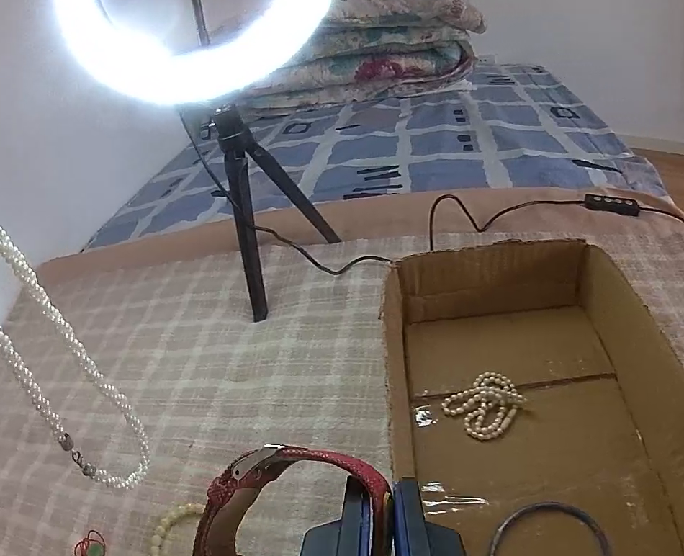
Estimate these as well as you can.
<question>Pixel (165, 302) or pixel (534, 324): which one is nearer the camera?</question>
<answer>Pixel (534, 324) is in front.</answer>
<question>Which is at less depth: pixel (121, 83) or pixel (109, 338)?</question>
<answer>The closer one is pixel (121, 83).</answer>
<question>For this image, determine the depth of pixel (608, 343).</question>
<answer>I'd estimate 28.5 centimeters.</answer>
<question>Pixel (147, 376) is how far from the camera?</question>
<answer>Approximately 38.6 centimeters.</answer>
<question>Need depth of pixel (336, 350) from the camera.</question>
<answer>Its depth is about 35.9 centimeters.</answer>
